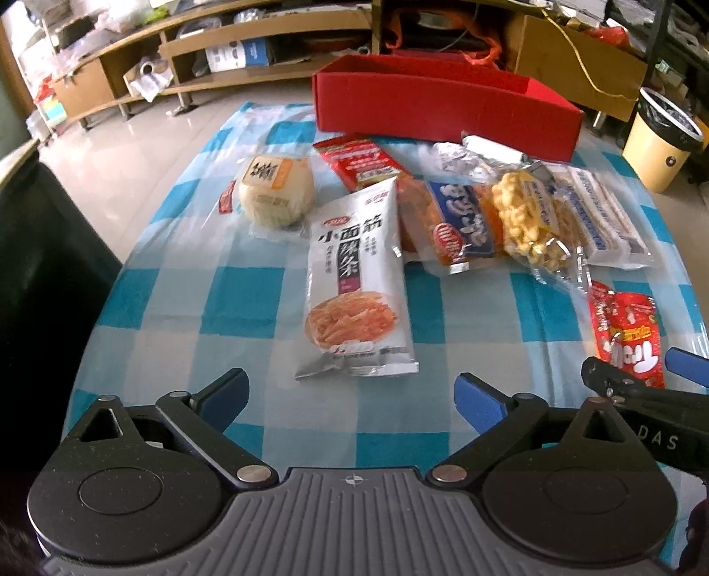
the white noodle packet near (355, 284) range from camera: 19.3cm
the surface at (508, 332) depth from viewpoint: 20.6cm
depth at the surface at (360, 436): 18.0cm
